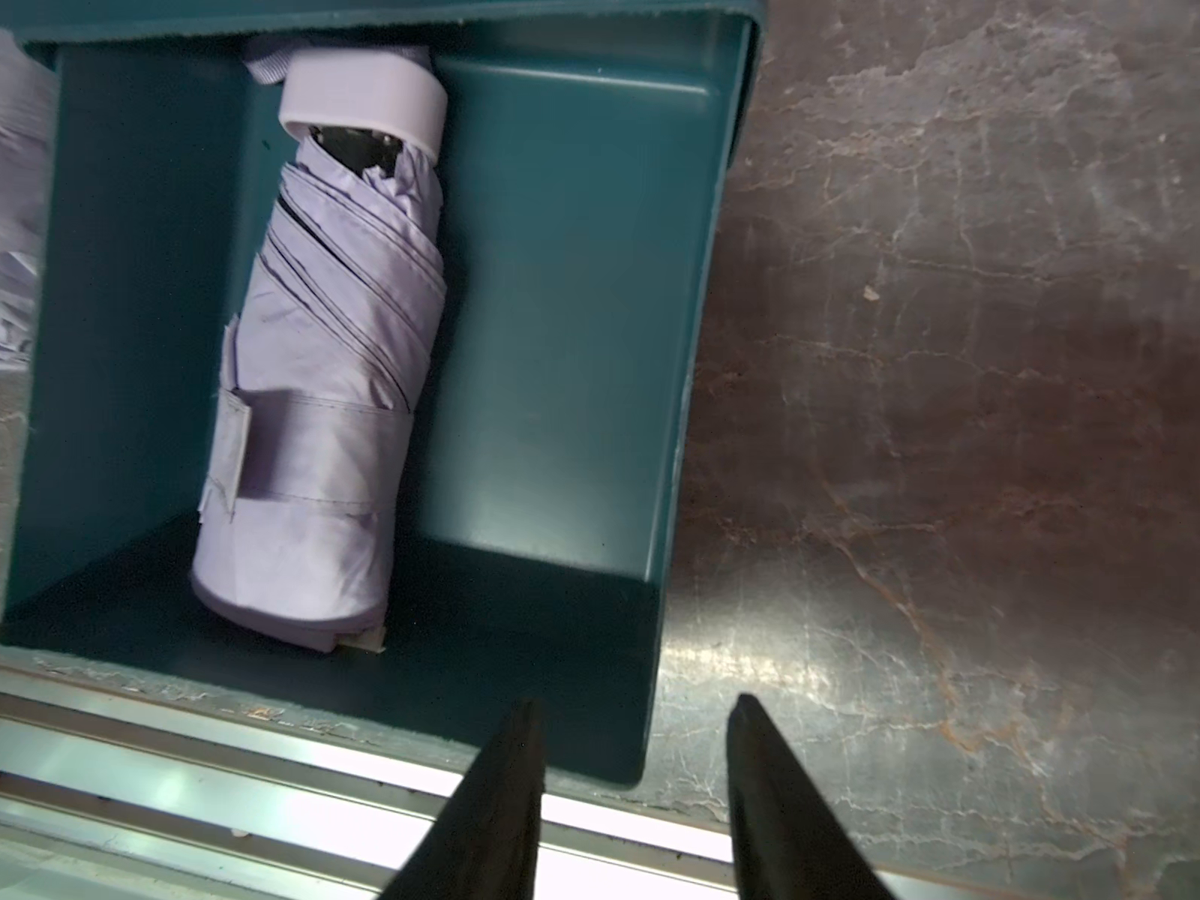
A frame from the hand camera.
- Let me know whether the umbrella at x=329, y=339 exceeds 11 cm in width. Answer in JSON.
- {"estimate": false}
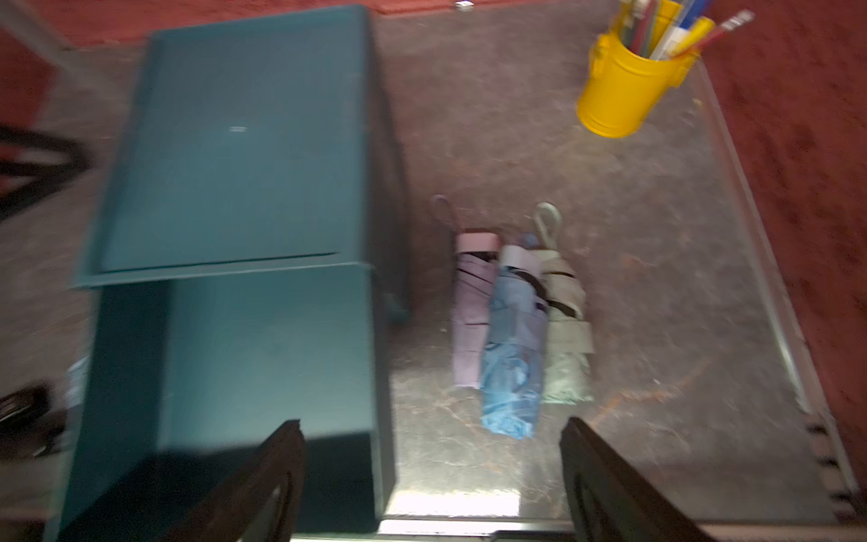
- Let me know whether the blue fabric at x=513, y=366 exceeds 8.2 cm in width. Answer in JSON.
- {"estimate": false}
